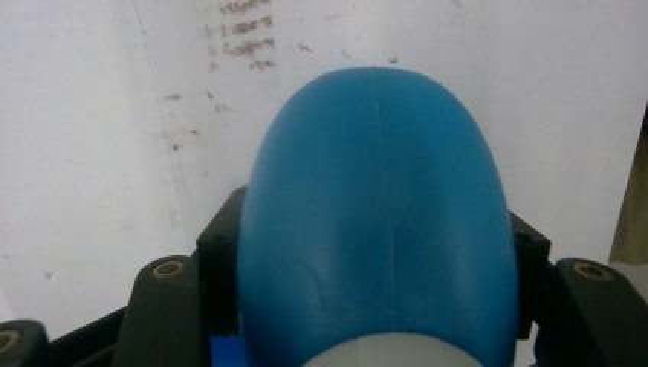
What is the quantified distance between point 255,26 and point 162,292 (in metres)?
0.169

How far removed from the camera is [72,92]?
20.3 centimetres

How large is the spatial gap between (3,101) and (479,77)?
0.966 ft

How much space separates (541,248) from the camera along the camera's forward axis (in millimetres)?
78

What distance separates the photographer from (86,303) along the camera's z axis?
255 mm

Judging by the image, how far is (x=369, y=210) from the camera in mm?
71

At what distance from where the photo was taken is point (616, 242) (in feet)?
0.798

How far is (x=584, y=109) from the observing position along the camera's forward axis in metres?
0.205

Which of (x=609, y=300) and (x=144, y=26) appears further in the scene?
(x=144, y=26)

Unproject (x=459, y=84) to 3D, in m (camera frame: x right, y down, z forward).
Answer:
(0.082, -0.060, 0.201)

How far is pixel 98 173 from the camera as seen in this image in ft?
0.721

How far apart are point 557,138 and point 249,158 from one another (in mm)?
198

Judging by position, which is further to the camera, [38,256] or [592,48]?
[38,256]

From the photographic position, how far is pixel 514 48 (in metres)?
0.194

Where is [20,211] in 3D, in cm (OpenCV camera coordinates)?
(-21.3, 1.9, 23.1)

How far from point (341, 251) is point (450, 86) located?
16.8cm

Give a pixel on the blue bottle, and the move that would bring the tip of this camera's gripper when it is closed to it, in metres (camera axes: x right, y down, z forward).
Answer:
(373, 213), offset (0.001, -0.001, -0.043)

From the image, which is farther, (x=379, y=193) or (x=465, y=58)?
(x=465, y=58)
